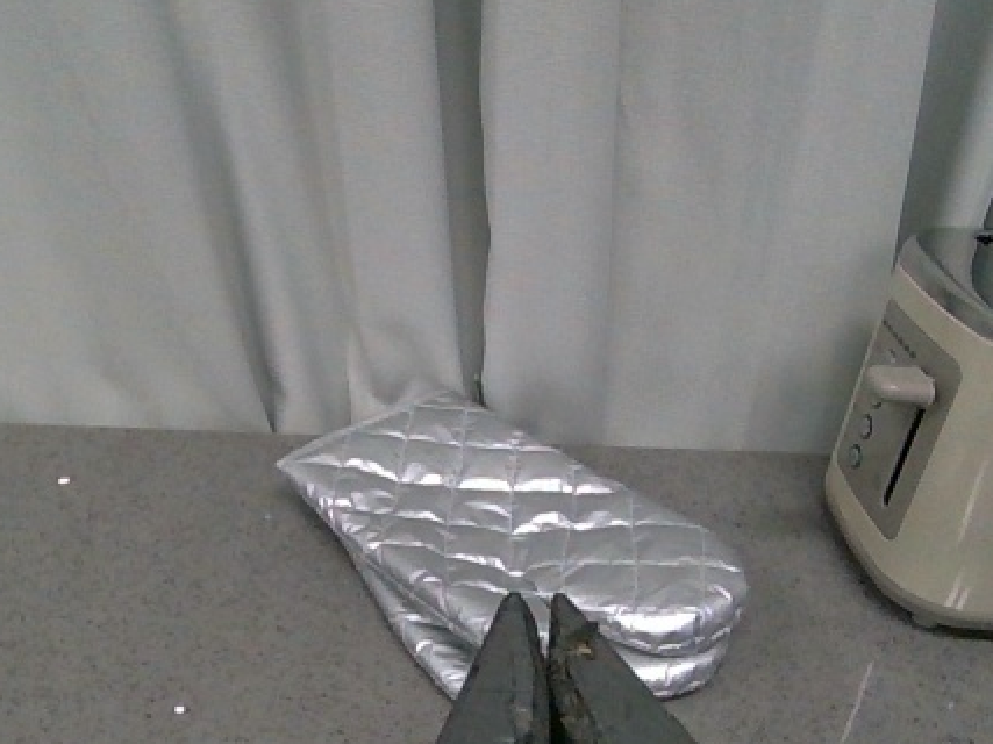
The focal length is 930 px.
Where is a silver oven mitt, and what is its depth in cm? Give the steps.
Pixel: (452, 510)
Edge pixels: (289, 456), (704, 681)
Apparent size = √((704 - 289)² + (681 - 456)²) = 472 px
Real size ≈ 27.6 cm
Distance = focal length · real size / apparent size = 930 · 27.6 / 472 = 54.4 cm
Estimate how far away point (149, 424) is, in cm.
67.5
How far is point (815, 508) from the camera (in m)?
0.62
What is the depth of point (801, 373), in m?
0.63
